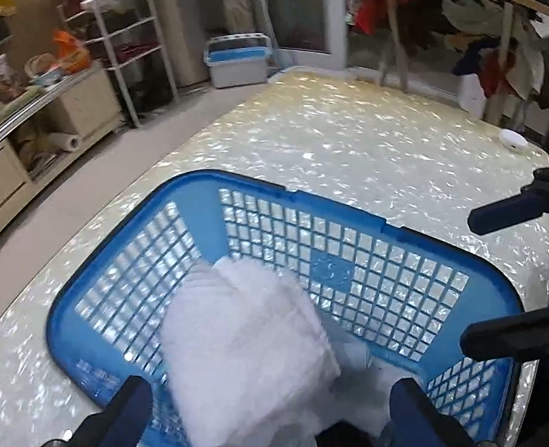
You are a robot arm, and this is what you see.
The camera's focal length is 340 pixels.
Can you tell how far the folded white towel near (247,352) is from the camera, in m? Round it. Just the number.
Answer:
0.16
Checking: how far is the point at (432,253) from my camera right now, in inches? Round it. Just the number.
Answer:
7
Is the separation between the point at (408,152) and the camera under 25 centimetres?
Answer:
no
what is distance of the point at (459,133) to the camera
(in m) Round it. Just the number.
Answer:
0.53
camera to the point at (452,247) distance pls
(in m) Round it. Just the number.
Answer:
0.18
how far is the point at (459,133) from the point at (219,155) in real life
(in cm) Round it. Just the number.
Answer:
43
